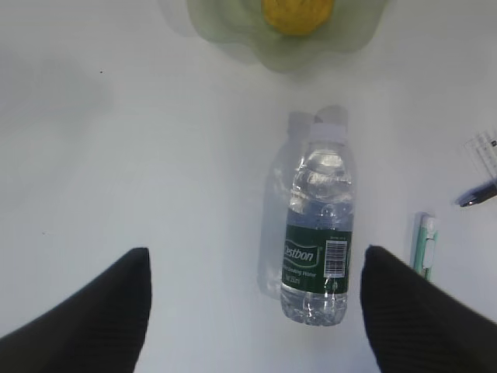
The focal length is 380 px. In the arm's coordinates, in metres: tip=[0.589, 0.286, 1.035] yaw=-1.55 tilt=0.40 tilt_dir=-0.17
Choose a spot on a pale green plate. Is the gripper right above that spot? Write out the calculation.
Pale green plate: pixel (221, 21)
Where the gripper would land: (231, 213)
Error right in the picture ~ -0.012 m
Error up in the picture ~ 0.188 m
Picture right, in the arm's axes = (cos(yaw), sin(yaw)) = (cos(-1.55), sin(-1.55)) = (0.021, -1.000)
Picture up, in the arm's axes = (-sin(yaw), cos(yaw)) = (1.000, 0.021)
Move = error right * picture right + error up * picture up = -0.012 * (0.021, -1.000) + 0.188 * (1.000, 0.021) = (0.188, 0.016) m
Target = tip + move = (0.589, 0.286) + (0.188, 0.016) = (0.777, 0.302) m
Distance to move = sqrt(0.188**2 + 0.016**2) = 0.189 m
Lined up (within 0.02 m)? 0.189 >= 0.02, so no
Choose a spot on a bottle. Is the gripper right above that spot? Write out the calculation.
Bottle: pixel (320, 217)
Where the gripper would land: (231, 213)
Error right in the picture ~ 0.074 m
Error up in the picture ~ 0.000 m
Picture right, in the arm's axes = (cos(yaw), sin(yaw)) = (cos(-1.55), sin(-1.55)) = (0.021, -1.000)
Picture up, in the arm's axes = (-sin(yaw), cos(yaw)) = (1.000, 0.021)
Move = error right * picture right + error up * picture up = 0.074 * (0.021, -1.000) + 0.000 * (1.000, 0.021) = (0.002, -0.074) m
Target = tip + move = (0.589, 0.286) + (0.002, -0.074) = (0.591, 0.212) m
Distance to move = sqrt(0.002**2 + (-0.074)**2) = 0.074 m
Lined up (within 0.02 m)? 0.074 >= 0.02, so no
